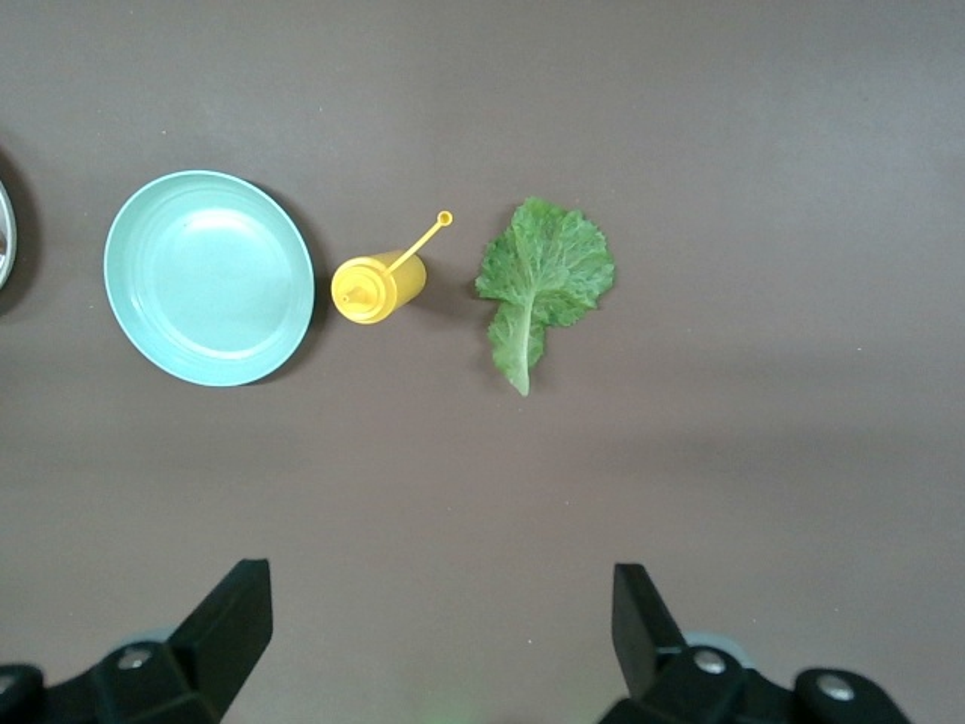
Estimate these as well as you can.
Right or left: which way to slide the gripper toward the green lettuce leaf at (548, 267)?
Right
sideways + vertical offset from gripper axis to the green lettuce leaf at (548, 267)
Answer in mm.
70 millimeters to the right and 104 millimeters up
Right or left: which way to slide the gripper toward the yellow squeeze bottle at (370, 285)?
Left
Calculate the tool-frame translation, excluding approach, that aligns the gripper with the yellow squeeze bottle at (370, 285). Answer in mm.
66 millimeters to the left and 86 millimeters up
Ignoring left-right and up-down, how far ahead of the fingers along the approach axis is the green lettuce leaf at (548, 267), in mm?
374 millimeters
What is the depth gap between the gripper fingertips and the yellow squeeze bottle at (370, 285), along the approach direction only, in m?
0.248 meters
